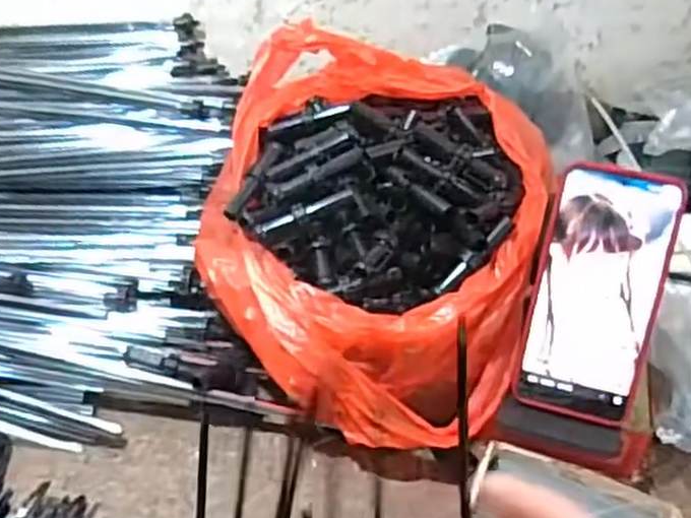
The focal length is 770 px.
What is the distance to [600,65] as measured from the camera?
2.700 ft

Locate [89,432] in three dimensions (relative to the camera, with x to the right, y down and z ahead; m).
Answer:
(-0.182, 0.123, 0.555)

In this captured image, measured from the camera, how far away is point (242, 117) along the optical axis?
60.0 centimetres

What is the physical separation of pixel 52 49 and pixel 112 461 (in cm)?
42.1

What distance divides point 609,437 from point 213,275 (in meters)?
0.290

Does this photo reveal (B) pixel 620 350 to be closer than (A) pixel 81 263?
Yes

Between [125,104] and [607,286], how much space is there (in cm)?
47.8

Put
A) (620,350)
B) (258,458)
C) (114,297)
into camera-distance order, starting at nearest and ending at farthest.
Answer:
1. (620,350)
2. (258,458)
3. (114,297)

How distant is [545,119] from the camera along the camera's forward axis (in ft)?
2.272

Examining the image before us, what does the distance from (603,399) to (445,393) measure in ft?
0.340

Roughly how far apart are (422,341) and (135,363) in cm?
21.8

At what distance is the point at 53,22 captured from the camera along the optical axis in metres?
0.752

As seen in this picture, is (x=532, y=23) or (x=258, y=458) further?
(x=532, y=23)

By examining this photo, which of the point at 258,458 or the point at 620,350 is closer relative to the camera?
the point at 620,350

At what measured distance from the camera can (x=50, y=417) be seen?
553 mm

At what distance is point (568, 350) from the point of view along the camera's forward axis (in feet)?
1.638

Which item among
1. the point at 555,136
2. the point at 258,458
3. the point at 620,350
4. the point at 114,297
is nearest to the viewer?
the point at 620,350

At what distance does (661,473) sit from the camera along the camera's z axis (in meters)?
0.545

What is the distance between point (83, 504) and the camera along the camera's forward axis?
0.496 meters

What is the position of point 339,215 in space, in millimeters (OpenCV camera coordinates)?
(-4, -31, 552)

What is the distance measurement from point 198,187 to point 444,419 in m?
0.286

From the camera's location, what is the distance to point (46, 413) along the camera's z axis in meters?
0.554

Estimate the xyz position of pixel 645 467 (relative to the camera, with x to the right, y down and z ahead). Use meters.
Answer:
(0.217, 0.151, 0.544)
